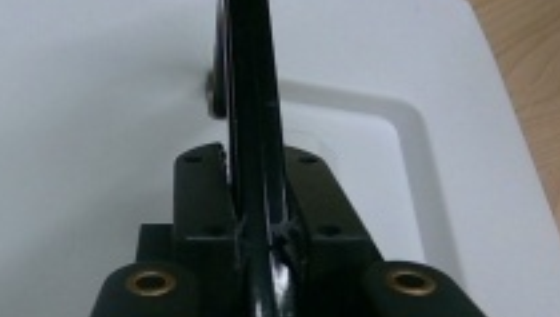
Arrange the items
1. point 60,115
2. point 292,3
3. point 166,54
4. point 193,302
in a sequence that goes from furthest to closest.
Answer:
point 292,3
point 166,54
point 60,115
point 193,302

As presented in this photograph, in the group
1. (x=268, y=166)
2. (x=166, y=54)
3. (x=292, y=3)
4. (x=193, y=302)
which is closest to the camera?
(x=193, y=302)

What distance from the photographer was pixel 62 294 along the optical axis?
0.343ft

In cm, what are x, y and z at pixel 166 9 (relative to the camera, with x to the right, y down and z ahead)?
(-3.2, -4.1, 16.2)

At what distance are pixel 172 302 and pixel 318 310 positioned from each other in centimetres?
2.3

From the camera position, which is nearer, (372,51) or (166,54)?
(166,54)

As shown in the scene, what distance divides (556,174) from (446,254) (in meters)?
0.088

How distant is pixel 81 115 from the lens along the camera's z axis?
13.1 cm

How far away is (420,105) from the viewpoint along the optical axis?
6.88 inches

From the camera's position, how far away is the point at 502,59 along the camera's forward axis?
242 millimetres

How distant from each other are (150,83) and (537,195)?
0.113 m

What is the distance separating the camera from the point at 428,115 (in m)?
0.174

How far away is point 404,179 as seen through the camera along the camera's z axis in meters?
0.164

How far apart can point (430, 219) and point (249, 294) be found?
8.8cm

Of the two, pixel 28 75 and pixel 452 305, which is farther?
pixel 28 75

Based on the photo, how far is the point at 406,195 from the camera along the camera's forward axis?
0.161 meters

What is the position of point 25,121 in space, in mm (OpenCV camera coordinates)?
(-58, -9, 127)

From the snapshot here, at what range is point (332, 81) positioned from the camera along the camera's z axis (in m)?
0.168

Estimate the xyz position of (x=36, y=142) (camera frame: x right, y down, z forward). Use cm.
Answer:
(-5.3, -0.4, 12.2)

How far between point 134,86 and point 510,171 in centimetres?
10.8

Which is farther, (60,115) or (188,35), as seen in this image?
(188,35)

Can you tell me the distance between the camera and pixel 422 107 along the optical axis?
0.574ft

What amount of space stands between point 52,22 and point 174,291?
10.2 cm
